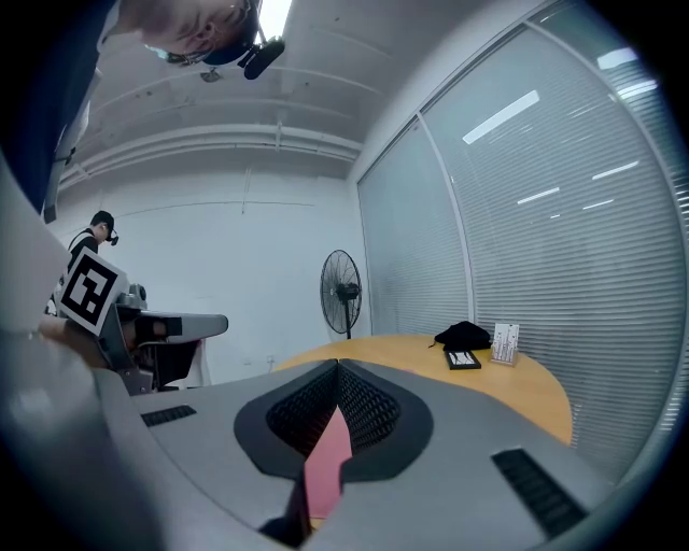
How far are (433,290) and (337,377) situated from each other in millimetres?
1063

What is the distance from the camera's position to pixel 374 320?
1.623m

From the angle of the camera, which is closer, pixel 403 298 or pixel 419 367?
pixel 419 367

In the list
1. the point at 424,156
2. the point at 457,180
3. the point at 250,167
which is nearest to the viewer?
the point at 457,180

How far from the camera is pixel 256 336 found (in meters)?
1.418

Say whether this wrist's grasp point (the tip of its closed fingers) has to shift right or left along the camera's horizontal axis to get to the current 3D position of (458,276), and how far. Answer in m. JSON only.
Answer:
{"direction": "right", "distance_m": 0.663}

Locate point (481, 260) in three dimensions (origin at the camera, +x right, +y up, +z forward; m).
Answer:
(0.709, 0.094, 0.682)

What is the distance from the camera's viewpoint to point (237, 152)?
4.875 ft

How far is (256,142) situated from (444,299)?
215.4 centimetres

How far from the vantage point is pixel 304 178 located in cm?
176.1

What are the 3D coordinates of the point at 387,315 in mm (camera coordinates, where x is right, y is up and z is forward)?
(402, -334, 1437)

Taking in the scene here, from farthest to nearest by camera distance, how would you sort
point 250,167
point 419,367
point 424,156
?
point 250,167 > point 424,156 > point 419,367

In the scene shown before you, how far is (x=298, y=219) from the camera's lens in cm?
168.1

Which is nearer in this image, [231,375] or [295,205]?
[231,375]

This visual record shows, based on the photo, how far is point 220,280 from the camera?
134.7 centimetres

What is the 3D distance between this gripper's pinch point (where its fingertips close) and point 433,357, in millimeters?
632

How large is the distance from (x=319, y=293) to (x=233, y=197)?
140.6cm

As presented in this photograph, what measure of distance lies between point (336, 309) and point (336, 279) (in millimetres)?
280

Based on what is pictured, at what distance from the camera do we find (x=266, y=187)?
1588mm

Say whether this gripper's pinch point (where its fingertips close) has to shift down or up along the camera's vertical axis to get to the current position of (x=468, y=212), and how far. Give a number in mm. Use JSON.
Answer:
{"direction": "up", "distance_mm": 415}

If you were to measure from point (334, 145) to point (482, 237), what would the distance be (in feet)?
5.799

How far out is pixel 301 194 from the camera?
172.7 centimetres

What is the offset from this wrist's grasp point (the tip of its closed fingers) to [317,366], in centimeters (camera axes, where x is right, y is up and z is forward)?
(-0.9, -0.1, -1.2)

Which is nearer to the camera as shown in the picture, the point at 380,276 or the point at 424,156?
the point at 424,156

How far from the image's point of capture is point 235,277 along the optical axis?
1.403m

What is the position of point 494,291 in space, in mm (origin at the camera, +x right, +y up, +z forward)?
(742, -58, 625)

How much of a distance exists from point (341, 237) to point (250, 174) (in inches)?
51.28
